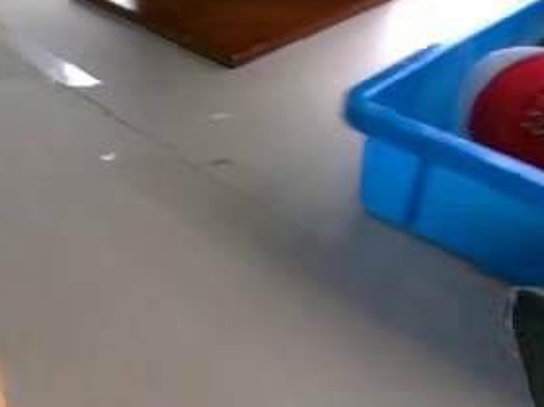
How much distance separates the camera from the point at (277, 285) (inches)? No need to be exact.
14 in
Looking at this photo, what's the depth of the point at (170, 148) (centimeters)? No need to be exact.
42 cm
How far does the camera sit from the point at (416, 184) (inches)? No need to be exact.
14 in
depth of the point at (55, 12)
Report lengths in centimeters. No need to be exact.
55 cm
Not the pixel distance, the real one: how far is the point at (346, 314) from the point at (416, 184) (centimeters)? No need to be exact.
7 cm
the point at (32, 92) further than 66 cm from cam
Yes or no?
No
